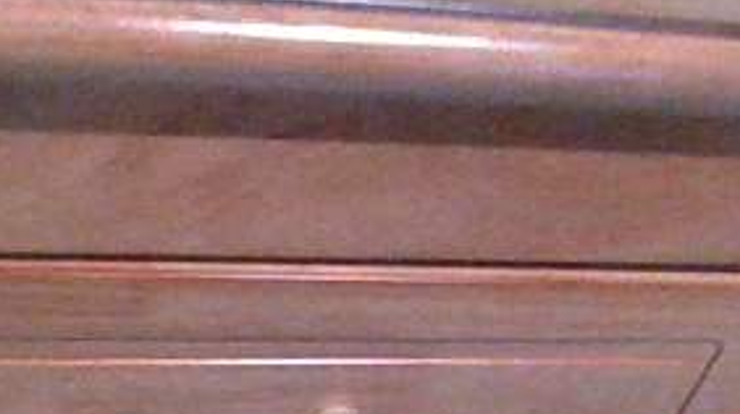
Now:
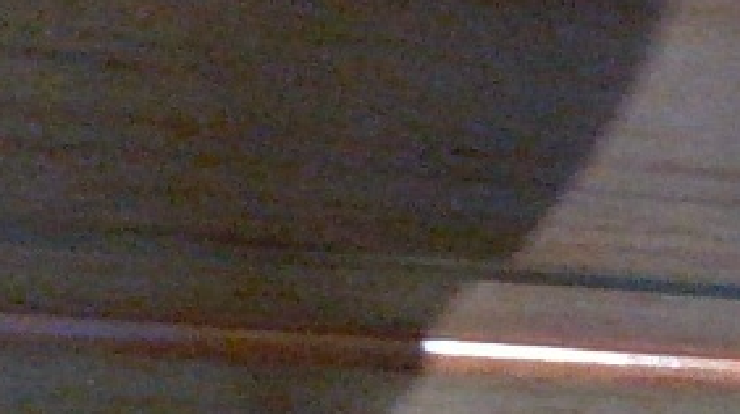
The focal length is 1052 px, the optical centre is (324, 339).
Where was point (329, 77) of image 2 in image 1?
out of view
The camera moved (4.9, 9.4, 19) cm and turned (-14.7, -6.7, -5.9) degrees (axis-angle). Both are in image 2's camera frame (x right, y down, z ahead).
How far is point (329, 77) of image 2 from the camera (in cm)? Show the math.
Same point in image 1: out of view, so can't triangulate
Estimated depth ≈ 5.4 cm
